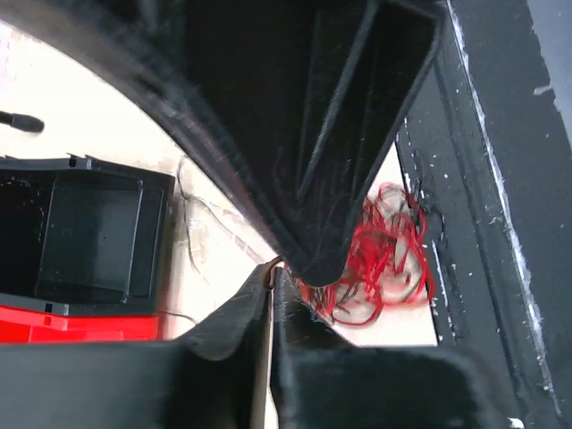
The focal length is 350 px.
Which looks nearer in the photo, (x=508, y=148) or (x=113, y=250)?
(x=508, y=148)

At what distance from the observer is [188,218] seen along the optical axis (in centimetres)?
32.4

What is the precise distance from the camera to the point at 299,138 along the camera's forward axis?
8.4 centimetres

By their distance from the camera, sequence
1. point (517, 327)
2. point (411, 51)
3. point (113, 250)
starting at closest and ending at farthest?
point (411, 51) → point (517, 327) → point (113, 250)

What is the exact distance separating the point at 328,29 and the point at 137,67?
42 mm

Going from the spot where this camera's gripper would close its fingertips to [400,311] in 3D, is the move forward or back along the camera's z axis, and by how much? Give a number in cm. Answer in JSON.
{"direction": "forward", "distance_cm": 11.4}

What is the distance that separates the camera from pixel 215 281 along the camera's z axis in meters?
0.308

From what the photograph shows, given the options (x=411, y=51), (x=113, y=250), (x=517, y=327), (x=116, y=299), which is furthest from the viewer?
(x=113, y=250)

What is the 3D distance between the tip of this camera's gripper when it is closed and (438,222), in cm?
16.4

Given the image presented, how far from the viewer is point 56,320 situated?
255 mm

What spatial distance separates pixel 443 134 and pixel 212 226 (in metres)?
0.208

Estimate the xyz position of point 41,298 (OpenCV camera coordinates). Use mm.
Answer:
(-199, 64, 274)

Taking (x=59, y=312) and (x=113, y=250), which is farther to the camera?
(x=113, y=250)

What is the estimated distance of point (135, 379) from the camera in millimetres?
31

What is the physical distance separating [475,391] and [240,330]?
5.9 centimetres

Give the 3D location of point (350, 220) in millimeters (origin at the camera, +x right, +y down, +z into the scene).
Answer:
(18, 1, 105)

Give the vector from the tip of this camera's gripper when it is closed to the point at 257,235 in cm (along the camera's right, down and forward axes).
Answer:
(-2.1, -0.9, 15.4)

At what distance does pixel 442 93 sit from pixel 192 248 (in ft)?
0.812

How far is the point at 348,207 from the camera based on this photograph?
10.3 centimetres

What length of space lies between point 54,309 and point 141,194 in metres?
0.106

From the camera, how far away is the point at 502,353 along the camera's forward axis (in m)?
0.237

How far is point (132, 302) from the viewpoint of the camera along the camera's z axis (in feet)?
0.912

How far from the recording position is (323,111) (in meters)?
0.080

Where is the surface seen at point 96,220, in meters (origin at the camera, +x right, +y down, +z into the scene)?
(-0.198, 0.003, 0.352)

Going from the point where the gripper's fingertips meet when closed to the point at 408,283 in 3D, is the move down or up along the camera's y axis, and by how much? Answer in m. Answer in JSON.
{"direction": "down", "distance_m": 0.026}

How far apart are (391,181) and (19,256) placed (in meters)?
0.364

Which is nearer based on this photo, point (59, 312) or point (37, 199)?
point (59, 312)
